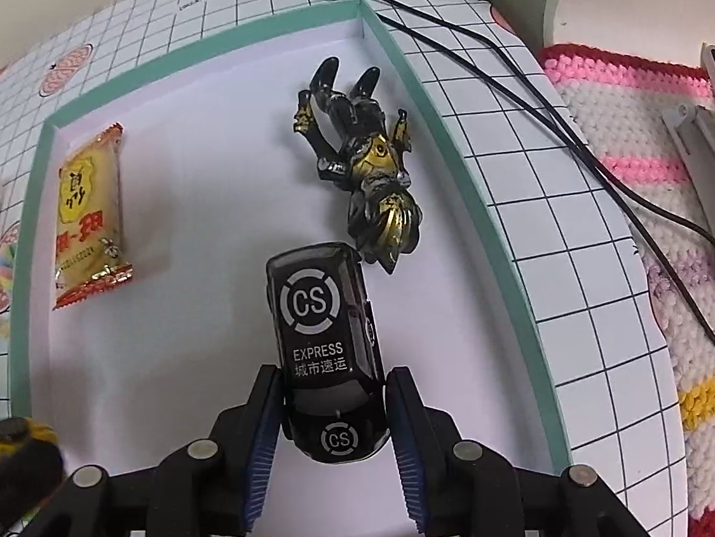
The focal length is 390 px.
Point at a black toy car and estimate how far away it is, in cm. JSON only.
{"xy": [335, 418], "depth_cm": 10.9}
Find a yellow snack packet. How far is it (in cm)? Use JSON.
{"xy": [91, 263], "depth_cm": 16.5}
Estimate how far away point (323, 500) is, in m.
0.137
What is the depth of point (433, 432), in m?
0.087
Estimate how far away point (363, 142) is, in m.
0.154
